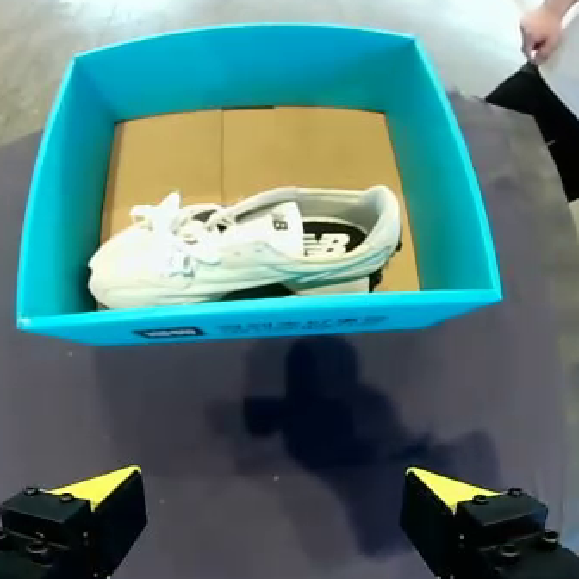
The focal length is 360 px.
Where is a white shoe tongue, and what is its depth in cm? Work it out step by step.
Location: (276, 228)
Endpoints: (228, 229), (302, 229)
Size in the image = 302 - 228 = 74 px
Real size: about 5.9 cm
Depth = focal length * real size / size in the image = 360 * 5.9 / 74 = 28.7 cm
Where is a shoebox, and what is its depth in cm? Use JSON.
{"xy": [223, 116], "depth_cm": 38.5}
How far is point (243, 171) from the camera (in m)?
0.38
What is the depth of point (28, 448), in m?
0.35
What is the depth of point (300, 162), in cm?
38.2
